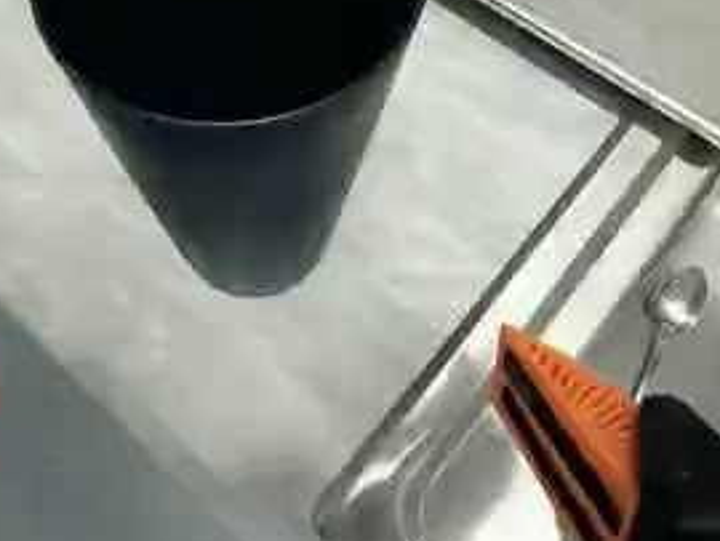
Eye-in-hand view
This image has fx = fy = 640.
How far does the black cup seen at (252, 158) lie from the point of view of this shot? 134 mm.
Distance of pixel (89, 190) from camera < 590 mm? Yes.
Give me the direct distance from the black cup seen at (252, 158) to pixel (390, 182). 176 mm.
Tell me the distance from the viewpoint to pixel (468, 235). 302 mm.
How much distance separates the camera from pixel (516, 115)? 322 mm.
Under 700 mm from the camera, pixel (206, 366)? Yes.
